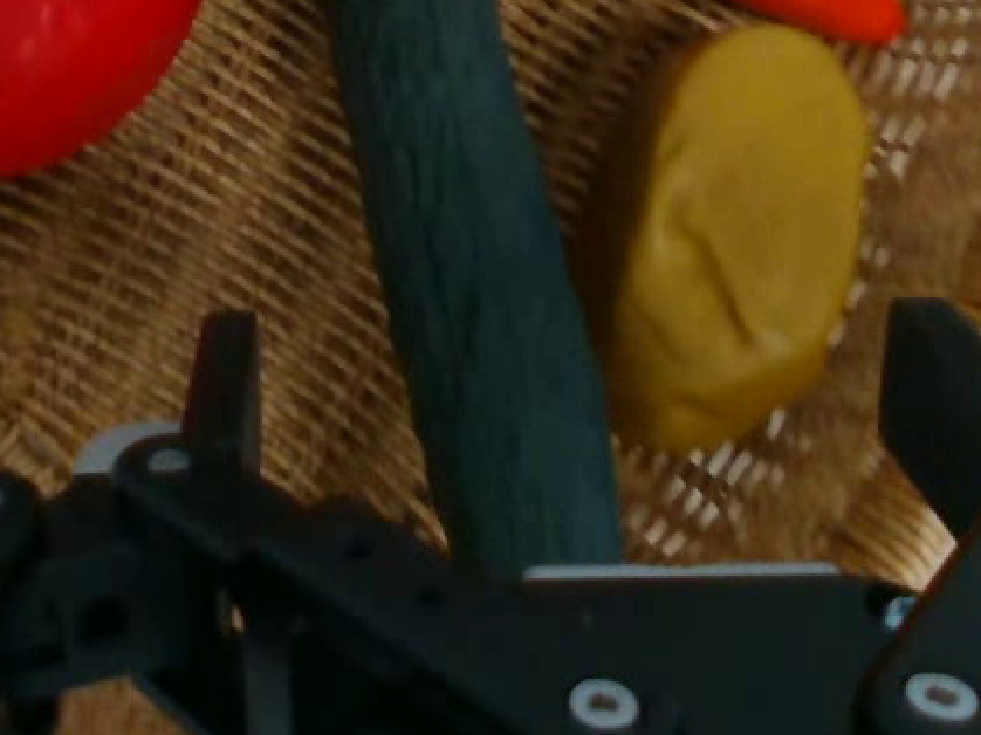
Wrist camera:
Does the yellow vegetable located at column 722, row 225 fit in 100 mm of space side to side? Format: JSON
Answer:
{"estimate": true}
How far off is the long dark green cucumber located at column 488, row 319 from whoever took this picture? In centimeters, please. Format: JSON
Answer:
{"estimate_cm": 25.1}
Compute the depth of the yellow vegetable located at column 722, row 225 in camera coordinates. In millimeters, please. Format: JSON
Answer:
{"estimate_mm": 276}
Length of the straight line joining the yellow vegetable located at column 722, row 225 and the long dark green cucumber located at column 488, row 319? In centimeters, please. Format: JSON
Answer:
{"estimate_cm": 5.6}
